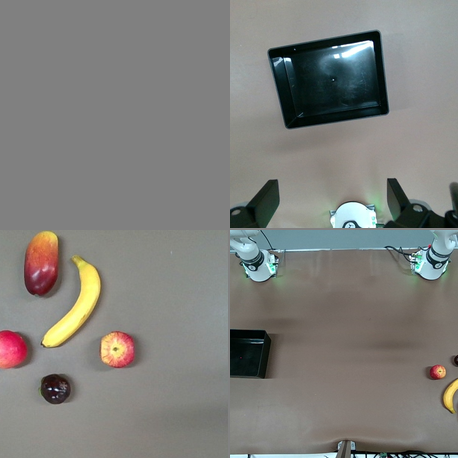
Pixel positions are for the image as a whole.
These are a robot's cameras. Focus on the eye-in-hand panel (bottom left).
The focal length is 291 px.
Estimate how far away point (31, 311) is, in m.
0.605
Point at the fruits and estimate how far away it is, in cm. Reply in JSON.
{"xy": [55, 389], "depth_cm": 56.7}
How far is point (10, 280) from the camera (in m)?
0.602
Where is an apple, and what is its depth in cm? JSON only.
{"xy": [117, 349], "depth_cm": 53.4}
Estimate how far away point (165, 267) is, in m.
0.565
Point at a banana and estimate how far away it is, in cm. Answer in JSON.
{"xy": [75, 308], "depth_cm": 56.0}
